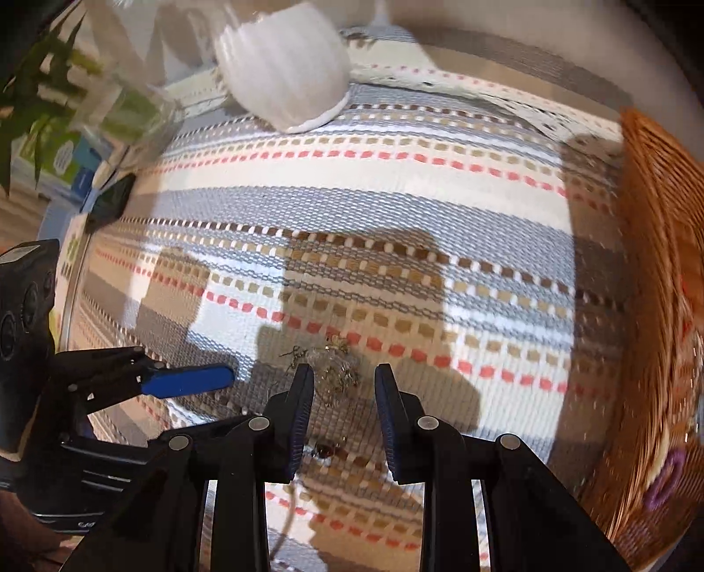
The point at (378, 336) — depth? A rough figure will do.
150 millimetres
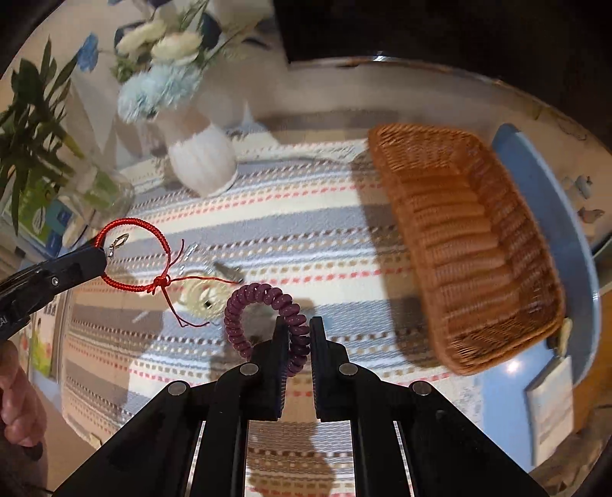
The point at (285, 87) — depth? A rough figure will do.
301 millimetres
